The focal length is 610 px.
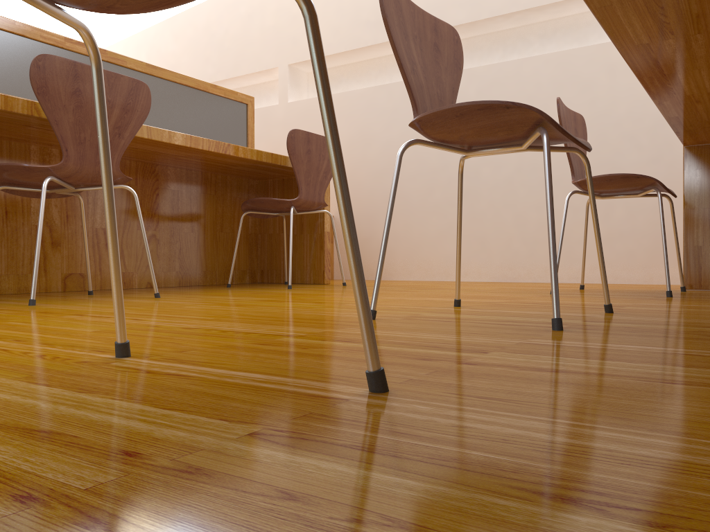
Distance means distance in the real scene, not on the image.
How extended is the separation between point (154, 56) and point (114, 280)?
479 cm

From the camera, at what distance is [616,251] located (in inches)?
120

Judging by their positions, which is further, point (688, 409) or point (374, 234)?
point (374, 234)

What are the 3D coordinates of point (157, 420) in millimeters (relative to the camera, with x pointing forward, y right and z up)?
(442, -142, -111)

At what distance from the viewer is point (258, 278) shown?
3347mm

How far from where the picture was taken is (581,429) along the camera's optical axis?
1.36 feet

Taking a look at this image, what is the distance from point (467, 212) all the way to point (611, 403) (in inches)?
121

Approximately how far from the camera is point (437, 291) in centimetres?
236

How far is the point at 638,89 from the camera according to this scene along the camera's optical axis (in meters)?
2.99

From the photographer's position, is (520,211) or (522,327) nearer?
(522,327)

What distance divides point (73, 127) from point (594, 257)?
2456 millimetres

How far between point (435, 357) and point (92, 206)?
217cm

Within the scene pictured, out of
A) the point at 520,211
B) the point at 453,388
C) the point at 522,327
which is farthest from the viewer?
the point at 520,211

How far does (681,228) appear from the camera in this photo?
289 centimetres

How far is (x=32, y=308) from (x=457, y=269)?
1.06 m

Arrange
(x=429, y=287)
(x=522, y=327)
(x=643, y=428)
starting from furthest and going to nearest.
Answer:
(x=429, y=287)
(x=522, y=327)
(x=643, y=428)

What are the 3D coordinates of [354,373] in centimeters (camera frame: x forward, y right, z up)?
(63, 0, -11)

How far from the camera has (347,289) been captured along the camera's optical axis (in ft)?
8.41

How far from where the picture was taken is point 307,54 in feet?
13.5

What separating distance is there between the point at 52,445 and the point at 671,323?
1048 millimetres

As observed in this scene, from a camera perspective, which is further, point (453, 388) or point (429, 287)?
point (429, 287)

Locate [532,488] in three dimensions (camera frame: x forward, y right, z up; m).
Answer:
(0.31, 0.09, -0.11)

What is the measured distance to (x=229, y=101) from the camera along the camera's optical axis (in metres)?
3.23
